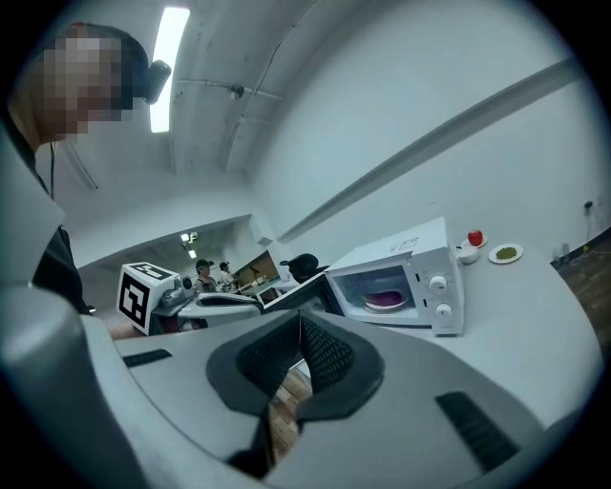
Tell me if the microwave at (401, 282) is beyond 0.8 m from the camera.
No
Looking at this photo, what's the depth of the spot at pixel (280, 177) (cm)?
Maybe 205.9 cm.
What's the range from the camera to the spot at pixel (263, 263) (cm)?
The camera is 361.8 cm from the spot at pixel (263, 263).
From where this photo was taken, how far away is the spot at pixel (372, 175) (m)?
1.277 m or so.
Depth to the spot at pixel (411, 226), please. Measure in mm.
Maybe 1170 mm.
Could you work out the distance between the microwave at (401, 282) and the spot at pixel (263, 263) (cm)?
Roughly 341.6 cm in a straight line.
